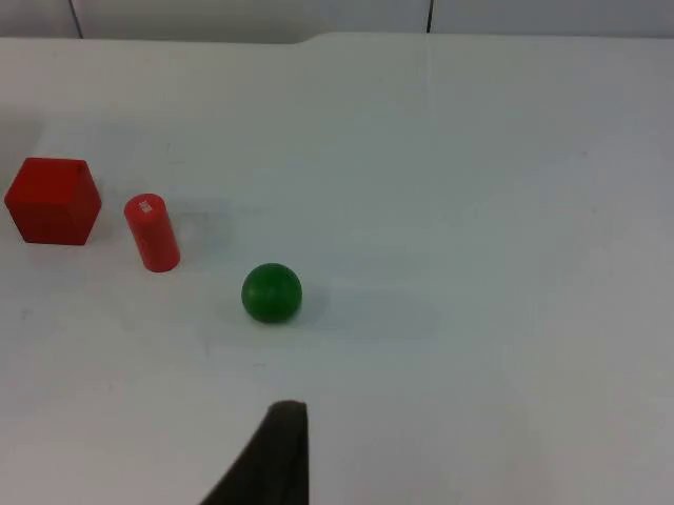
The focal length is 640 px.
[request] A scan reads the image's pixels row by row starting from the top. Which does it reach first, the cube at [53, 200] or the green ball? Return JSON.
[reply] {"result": "the cube"}
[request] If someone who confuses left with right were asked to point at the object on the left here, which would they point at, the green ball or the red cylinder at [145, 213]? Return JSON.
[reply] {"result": "the green ball"}
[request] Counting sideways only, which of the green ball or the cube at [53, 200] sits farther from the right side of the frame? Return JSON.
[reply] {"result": "the cube"}
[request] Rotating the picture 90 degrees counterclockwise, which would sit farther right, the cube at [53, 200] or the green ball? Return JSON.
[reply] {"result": "the green ball"}
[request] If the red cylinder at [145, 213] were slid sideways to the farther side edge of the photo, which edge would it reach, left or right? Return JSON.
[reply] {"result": "right"}
